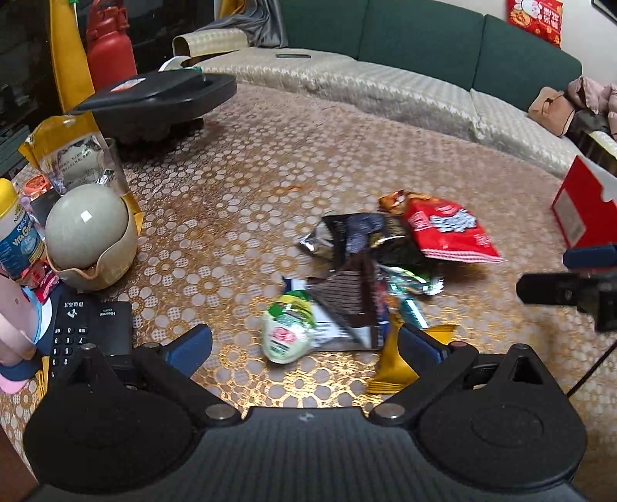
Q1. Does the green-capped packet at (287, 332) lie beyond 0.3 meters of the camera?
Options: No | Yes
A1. No

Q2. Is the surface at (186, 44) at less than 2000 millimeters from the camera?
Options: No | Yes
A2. Yes

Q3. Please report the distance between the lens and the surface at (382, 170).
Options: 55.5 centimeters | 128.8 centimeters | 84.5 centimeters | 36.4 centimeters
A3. 36.4 centimeters

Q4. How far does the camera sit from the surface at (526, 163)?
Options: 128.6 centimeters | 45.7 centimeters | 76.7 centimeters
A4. 45.7 centimeters

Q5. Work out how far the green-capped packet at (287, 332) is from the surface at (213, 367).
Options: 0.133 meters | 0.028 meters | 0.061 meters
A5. 0.061 meters

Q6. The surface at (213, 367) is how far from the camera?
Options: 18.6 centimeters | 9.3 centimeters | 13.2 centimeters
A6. 18.6 centimeters

